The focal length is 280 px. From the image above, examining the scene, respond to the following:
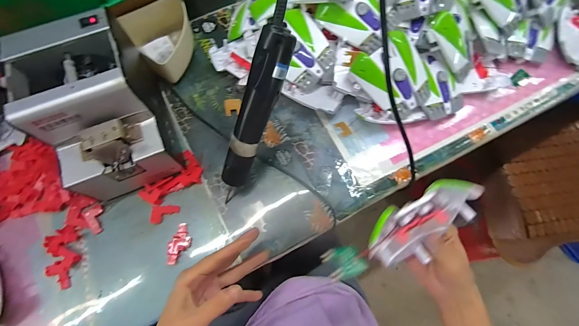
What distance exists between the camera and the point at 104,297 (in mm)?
362

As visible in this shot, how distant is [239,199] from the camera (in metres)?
0.403

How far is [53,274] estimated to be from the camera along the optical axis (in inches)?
14.31

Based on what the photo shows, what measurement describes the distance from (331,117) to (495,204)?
0.524 meters

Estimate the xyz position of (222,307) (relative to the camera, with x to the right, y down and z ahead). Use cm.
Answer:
(-6.6, 14.0, 27.2)

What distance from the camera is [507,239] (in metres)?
0.643

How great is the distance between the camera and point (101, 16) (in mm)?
330

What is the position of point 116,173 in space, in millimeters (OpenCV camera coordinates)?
(-214, 13, 344)

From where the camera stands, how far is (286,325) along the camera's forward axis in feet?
1.423

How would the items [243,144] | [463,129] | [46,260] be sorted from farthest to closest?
[463,129], [46,260], [243,144]

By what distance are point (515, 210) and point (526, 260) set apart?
117 mm

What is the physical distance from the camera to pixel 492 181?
68.7cm

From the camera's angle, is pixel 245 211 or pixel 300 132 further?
pixel 300 132

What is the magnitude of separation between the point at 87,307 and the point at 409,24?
0.586 m

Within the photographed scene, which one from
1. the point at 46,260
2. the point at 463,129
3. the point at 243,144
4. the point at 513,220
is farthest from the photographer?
the point at 513,220

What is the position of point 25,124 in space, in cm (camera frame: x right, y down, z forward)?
(-28.0, -4.1, 29.5)

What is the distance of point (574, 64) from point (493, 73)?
0.136 m

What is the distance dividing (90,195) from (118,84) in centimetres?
18.7

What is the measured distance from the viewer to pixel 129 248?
383 mm

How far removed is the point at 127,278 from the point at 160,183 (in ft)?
0.434

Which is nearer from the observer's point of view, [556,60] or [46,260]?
[46,260]

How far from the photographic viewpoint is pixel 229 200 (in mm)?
403
